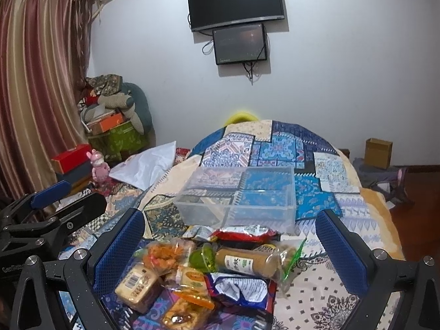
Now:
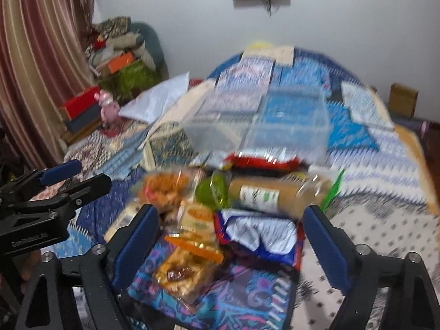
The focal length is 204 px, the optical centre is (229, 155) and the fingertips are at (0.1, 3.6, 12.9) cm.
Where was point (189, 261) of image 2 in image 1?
[188, 309]
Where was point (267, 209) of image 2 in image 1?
[245, 271]
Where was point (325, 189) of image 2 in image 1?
[290, 255]
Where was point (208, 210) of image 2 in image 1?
[200, 273]
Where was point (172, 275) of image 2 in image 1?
[176, 319]
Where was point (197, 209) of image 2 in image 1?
[192, 272]
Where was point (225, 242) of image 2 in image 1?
[215, 295]
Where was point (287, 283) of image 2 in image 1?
[263, 324]
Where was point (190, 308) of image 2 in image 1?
out of view
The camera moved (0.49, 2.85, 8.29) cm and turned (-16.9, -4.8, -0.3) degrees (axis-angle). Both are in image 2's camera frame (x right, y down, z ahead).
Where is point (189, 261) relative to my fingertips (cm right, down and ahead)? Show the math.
Same point in image 1: (188, 309)
Lens distortion: too large to triangulate
Depth by eye ~ 18.7 cm
Right of the camera ~ -4.1 cm
Down from the camera ~ 11.0 cm
From the fingertips = (right, down, depth) - fingertips = (-4.1, 11.0, 18.7) - (0.1, 3.6, 12.9) = (-4.2, 7.4, 5.8) cm
Would closing now pinch that exact spot? no
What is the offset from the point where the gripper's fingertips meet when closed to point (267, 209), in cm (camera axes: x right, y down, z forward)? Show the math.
Same point in image 1: (245, 271)
Lens distortion: too large to triangulate
Depth by eye ~ 21.6 cm
Right of the camera ~ 4.1 cm
Down from the camera ~ 6.0 cm
From the fingertips = (right, down, depth) - fingertips = (4.1, 6.0, 21.6) - (0.1, 3.6, 12.9) = (4.0, 2.4, 8.7) cm
Would closing now pinch that exact spot? no
